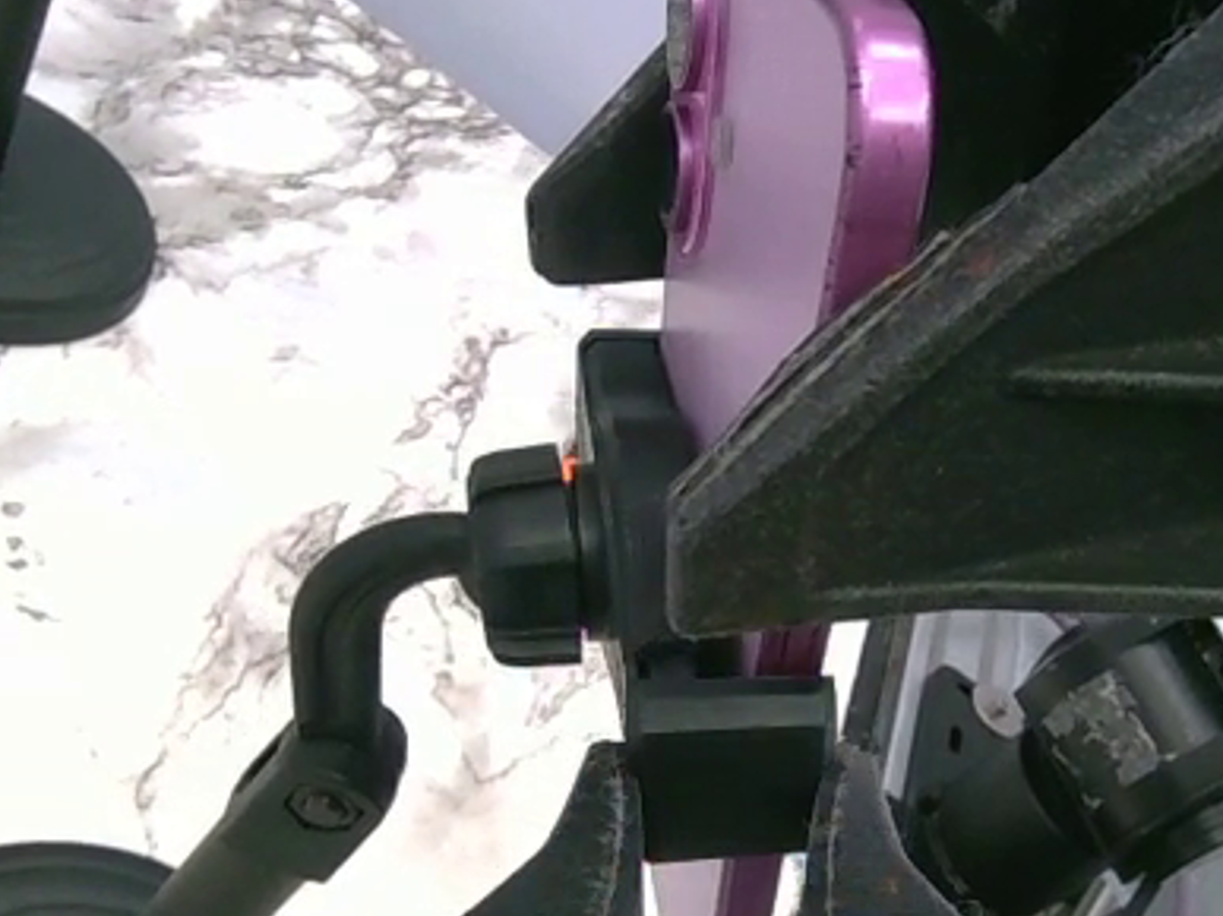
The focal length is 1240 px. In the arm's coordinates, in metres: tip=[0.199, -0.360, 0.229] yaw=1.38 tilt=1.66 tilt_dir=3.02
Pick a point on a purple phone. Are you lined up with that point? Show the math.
Purple phone: pixel (801, 61)
Spot straight below the gripper: (744, 778)
Error right in the picture ≈ -0.039 m (as if seen from straight overhead; perspective puts the point's pixel right of the landing spot)
Error up in the picture ≈ 0.018 m
Picture right, in the arm's axes = (cos(yaw), sin(yaw)) = (cos(1.38), sin(1.38)) = (0.190, 0.982)
Picture up, in the arm's axes = (-sin(yaw), cos(yaw)) = (-0.982, 0.190)
Move = error right × picture right + error up × picture up = -0.039 × (0.190, 0.982) + 0.018 × (-0.982, 0.190) = (-0.025, -0.035) m
New position = tip + move = (0.199, -0.360) + (-0.025, -0.035) = (0.174, -0.395) m
Length of the move = √((-0.025)² + (-0.035)²) = 0.043 m
Lined up (within 0.02 m)? 0.043 ≥ 0.02, so no
